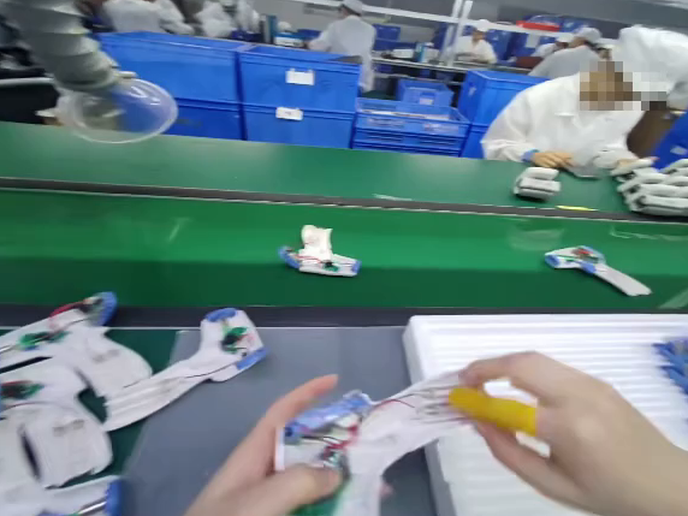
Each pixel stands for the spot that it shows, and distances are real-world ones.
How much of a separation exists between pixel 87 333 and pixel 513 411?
0.426 m

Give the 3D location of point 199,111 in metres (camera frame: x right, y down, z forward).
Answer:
(-0.768, -1.049, 1.966)

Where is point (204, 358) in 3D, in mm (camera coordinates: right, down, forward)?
(-140, 133, 424)

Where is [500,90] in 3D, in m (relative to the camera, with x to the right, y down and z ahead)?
(0.816, -1.165, 1.744)

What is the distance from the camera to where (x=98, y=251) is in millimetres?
1016

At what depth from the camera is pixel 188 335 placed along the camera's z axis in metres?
0.447

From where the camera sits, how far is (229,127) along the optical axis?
2030 mm

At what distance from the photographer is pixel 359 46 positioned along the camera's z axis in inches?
117.57

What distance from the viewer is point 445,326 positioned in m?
0.420

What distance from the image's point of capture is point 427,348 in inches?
16.32

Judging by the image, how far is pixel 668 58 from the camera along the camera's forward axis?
71.4cm

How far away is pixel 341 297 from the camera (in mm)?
613

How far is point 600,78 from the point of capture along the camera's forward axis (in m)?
0.932
